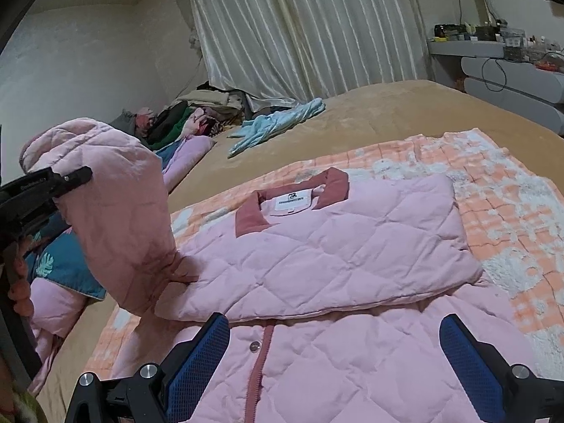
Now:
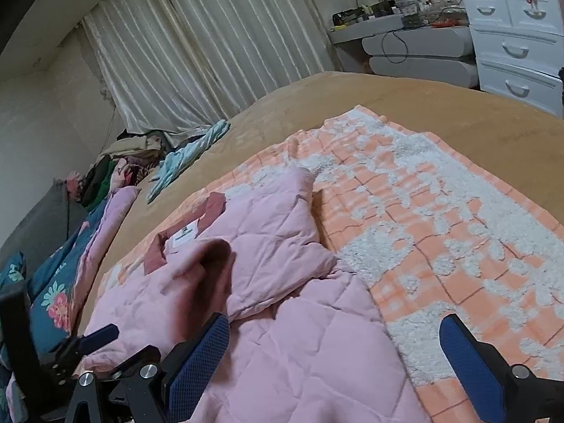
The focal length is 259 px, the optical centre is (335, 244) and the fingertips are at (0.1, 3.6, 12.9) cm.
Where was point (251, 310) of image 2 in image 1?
[406, 299]
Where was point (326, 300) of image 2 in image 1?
[481, 304]
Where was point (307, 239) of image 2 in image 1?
[462, 245]
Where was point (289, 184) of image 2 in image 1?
[442, 188]
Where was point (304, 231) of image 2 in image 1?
[461, 238]
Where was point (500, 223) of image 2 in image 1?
out of view
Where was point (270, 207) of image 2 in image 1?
[429, 206]
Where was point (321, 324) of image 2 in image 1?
[475, 325]
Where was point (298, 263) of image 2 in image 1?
[458, 266]
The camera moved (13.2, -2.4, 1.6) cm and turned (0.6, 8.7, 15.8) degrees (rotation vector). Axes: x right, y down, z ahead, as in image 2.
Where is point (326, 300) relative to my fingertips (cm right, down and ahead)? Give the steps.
Same point in image 1: (481, 304)
Lens distortion: too large to triangulate
Estimated depth ≈ 22.6 cm
Right of the camera = (x - centre x) · depth / focal length = (326 - 335) · 22.6 / 259 = -0.8 cm
Down from the camera = (y - centre y) · depth / focal length = (300 - 244) · 22.6 / 259 = 4.9 cm
Offset = (right, down, depth) - fingertips = (-0.8, 4.9, 22.6) - (0.1, 3.6, 12.9) = (-0.9, 1.3, 9.7) cm
Is that point where the fingertips would close? no
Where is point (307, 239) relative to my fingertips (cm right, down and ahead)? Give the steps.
Same point in image 1: (462, 245)
Lens distortion: too large to triangulate
Estimated depth ≈ 27.8 cm
Right of the camera = (x - centre x) · depth / focal length = (307 - 335) · 27.8 / 259 = -3.0 cm
Down from the camera = (y - centre y) · depth / focal length = (239 - 244) · 27.8 / 259 = -0.5 cm
Offset = (right, down, depth) - fingertips = (-3.0, -0.5, 27.8) - (0.1, 3.6, 12.9) = (-3.1, -4.1, 14.9) cm
Is that point where the fingertips would close? no
